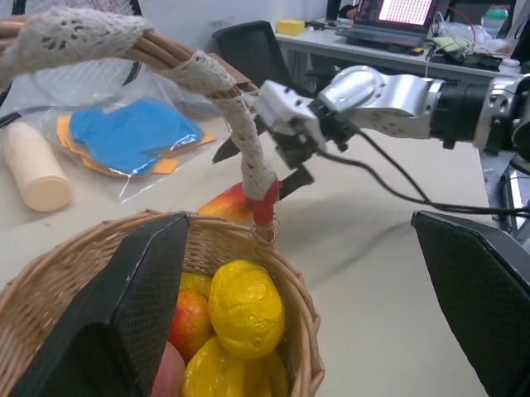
I need the width of the yellow lemon. Answer: 4.6 centimeters
the depth at the yellow lemon? Answer: 19.9 centimeters
